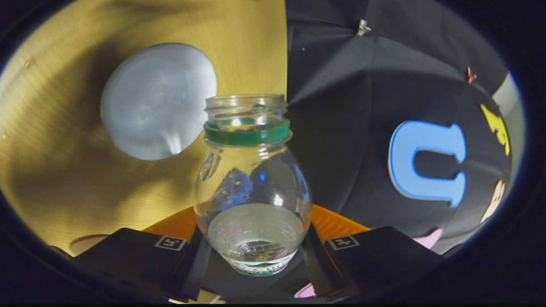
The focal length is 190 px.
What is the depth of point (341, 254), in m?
0.065
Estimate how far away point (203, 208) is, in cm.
9.2
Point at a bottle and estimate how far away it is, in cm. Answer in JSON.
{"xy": [252, 201], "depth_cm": 8.4}
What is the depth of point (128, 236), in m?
0.073
